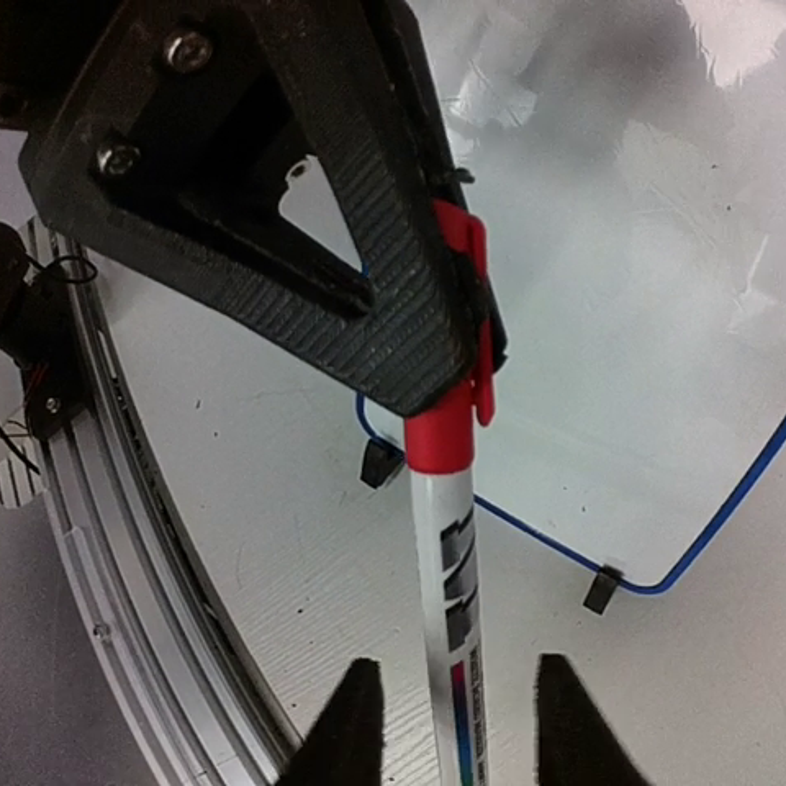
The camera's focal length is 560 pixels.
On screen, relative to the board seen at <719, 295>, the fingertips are lower.
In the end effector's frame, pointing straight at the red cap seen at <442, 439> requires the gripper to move up.
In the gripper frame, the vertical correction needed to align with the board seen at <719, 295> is 36 millimetres up.
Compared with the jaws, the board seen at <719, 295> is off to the right.
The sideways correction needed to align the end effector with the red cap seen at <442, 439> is 5 millimetres to the left.
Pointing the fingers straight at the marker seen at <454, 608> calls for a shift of 3 millimetres to the left and 11 millimetres up.
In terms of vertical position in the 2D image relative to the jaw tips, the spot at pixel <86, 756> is further down.
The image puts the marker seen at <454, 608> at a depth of 96 millimetres.
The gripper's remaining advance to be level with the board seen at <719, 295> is 124 millimetres.
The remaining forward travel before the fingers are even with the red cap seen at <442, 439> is 15 millimetres.
